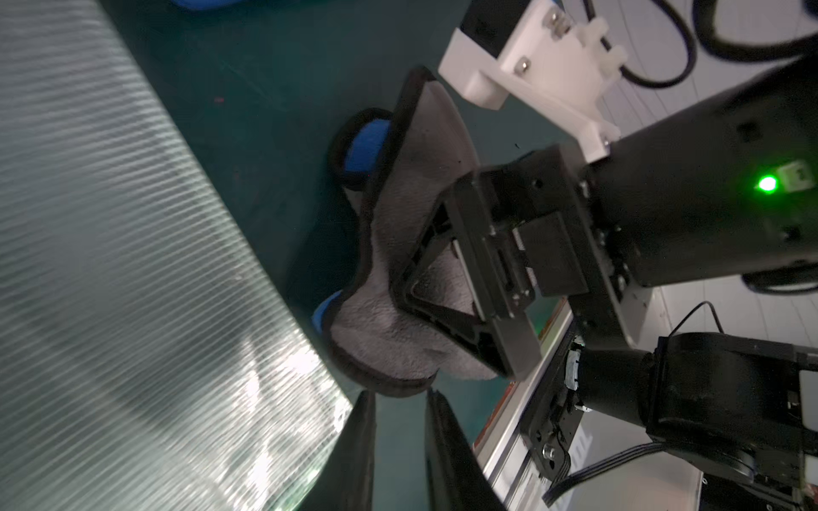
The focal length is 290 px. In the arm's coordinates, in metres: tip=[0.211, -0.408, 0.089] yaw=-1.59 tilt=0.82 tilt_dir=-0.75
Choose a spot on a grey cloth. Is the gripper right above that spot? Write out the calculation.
Grey cloth: at (393, 350)
Spot straight below the gripper: (331, 365)
Offset right in the picture ≈ 0.030 m
Offset up in the picture ≈ 0.006 m
Picture right, in the arm's axes = (cos(yaw), sin(yaw)) = (cos(-1.59), sin(-1.59)) = (-0.019, -1.000)
Picture up, in the arm's axes = (-sin(yaw), cos(yaw)) = (1.000, -0.019)
Move = offset right * picture right + offset up * picture up = 0.030 * (-0.019, -1.000) + 0.006 * (1.000, -0.019) = (0.005, -0.030) m
Goal = tip + move = (0.211, -0.408) + (0.005, -0.030) = (0.216, -0.438) m
Length of the move = sqrt(0.005^2 + (-0.030)^2) = 0.030 m
Lined up (within 0.02 m)? 0.030 >= 0.02, so no
